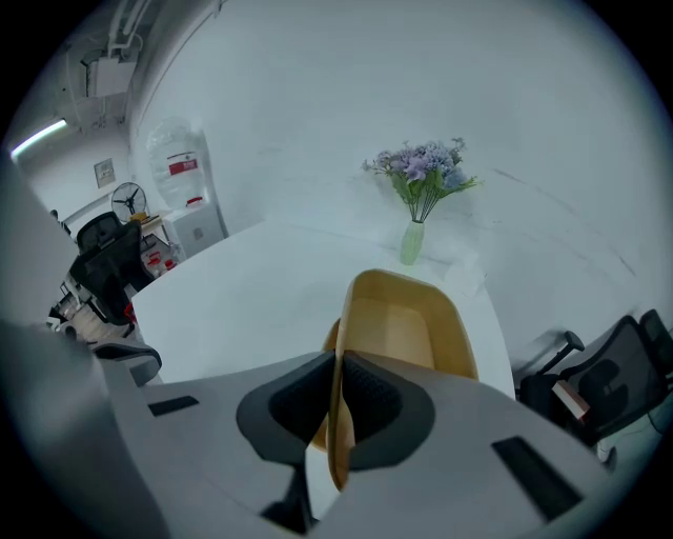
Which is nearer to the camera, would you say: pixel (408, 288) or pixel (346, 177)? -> Weighing pixel (408, 288) against pixel (346, 177) for camera distance, the nearer is pixel (408, 288).
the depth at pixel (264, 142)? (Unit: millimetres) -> Relative to the camera, pixel (264, 142) sits at a depth of 493 mm.
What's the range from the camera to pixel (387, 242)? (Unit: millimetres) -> From the lens, pixel (387, 242) is about 528 mm away.
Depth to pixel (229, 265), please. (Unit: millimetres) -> From the viewpoint of this photo, pixel (229, 265) is 411 mm away.
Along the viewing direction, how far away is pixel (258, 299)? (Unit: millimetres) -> In camera coordinates, pixel (258, 299) has a depth of 321 mm.
